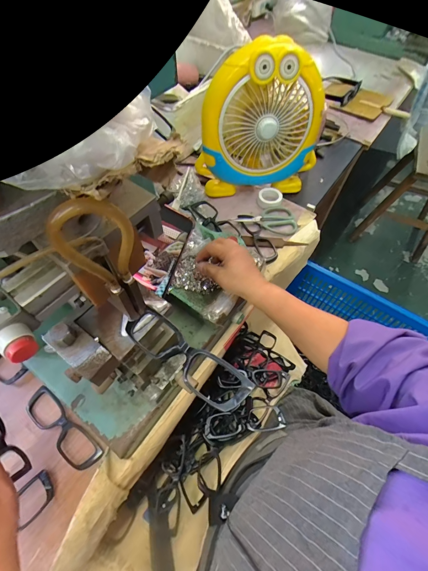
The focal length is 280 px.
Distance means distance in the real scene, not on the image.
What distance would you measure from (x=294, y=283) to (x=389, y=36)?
3.490 feet

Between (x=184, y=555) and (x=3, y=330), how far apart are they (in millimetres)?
439

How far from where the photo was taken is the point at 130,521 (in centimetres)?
47.5

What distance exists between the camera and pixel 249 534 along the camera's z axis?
229mm

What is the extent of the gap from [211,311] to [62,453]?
11.13 inches

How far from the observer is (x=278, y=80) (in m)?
0.48

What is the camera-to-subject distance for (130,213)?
8.66 inches

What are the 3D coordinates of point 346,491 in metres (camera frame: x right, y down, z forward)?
(0.094, 0.146, 0.197)

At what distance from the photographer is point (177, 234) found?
427 mm

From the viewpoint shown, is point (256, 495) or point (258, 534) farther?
point (256, 495)

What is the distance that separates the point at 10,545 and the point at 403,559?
0.30 metres

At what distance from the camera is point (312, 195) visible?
28.16 inches

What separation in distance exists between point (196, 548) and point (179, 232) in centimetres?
47.0

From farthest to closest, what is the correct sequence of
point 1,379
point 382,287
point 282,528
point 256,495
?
point 382,287 → point 1,379 → point 256,495 → point 282,528

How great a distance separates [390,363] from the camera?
1.057 feet

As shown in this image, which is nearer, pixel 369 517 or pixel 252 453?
pixel 369 517

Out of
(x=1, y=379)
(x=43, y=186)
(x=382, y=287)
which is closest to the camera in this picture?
(x=43, y=186)

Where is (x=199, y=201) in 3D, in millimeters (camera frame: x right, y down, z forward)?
(-34, -192, 632)

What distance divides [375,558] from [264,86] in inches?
23.66

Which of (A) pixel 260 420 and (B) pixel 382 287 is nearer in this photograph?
(A) pixel 260 420

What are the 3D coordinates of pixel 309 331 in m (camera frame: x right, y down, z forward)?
(0.136, 0.065, 0.393)

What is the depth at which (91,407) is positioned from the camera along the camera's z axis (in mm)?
377

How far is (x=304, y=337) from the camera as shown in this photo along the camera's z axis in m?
0.40
